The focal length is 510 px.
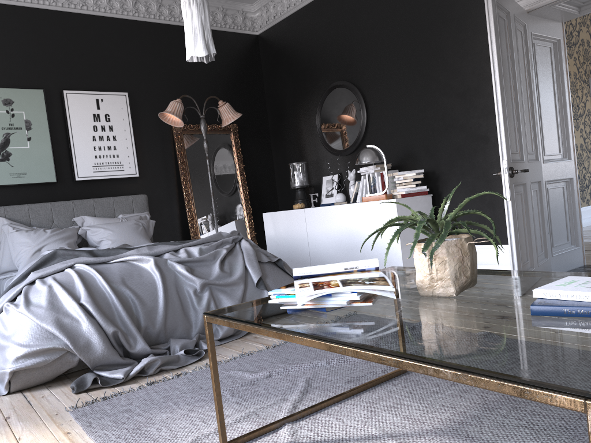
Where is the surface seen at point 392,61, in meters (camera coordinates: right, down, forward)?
(1.08, -1.89, 5.68)

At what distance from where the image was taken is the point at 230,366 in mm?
3133

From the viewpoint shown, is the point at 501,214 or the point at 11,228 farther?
the point at 11,228

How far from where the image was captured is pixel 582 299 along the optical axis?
136 centimetres

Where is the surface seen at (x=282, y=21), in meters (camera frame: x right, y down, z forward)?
(-0.18, -2.94, 7.13)

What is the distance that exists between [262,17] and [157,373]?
19.2ft

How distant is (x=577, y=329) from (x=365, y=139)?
512 cm

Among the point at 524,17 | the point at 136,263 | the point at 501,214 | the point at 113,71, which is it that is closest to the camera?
the point at 136,263

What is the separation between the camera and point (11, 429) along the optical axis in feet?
8.44

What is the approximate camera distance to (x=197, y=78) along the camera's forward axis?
701 cm

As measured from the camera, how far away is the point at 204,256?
403cm

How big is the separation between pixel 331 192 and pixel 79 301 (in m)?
3.92

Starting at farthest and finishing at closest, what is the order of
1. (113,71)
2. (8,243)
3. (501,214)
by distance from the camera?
(113,71) → (8,243) → (501,214)

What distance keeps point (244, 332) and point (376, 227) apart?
6.63 ft

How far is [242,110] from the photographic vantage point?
293 inches

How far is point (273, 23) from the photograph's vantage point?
7262 millimetres

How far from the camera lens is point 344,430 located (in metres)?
2.08

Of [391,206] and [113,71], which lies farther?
[113,71]

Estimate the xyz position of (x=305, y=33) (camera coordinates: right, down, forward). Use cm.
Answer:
(13, -263, 679)

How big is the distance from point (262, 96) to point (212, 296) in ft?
15.0

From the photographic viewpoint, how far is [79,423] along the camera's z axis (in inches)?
98.4

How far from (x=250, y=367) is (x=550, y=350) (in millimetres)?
2216

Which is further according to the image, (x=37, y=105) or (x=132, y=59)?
(x=132, y=59)
